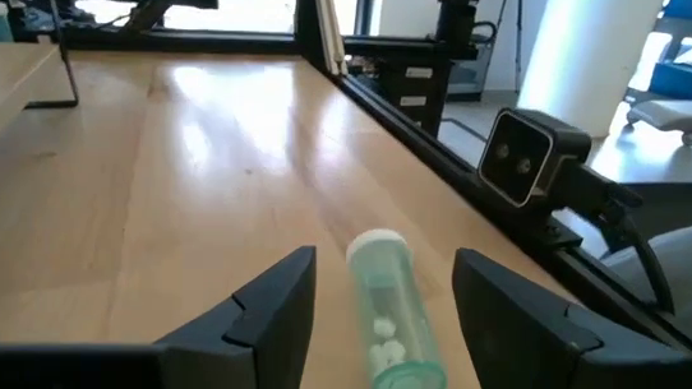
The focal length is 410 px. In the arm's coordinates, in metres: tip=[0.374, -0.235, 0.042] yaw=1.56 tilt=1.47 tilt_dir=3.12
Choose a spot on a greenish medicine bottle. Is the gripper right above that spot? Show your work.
Greenish medicine bottle: pixel (406, 373)
Going straight down, the gripper lands at: (367, 376)
Offset right in the image ≈ 0.011 m
Offset up in the image ≈ -0.002 m
Image right, in the arm's axes = (cos(yaw), sin(yaw)) = (cos(1.56), sin(1.56)) = (0.011, 1.000)
Image up, in the arm's axes = (-sin(yaw), cos(yaw)) = (-1.000, 0.011)
Move = offset right × image right + offset up × image up = 0.011 × (0.011, 1.000) + (-0.002) × (-1.000, 0.011) = (0.002, 0.011) m
New position = tip + move = (0.374, -0.235) + (0.002, 0.011) = (0.376, -0.224) m
Length of the move = √(0.002² + 0.011²) = 0.011 m
Lined up (within 0.02 m)? 0.011 < 0.02, so yes
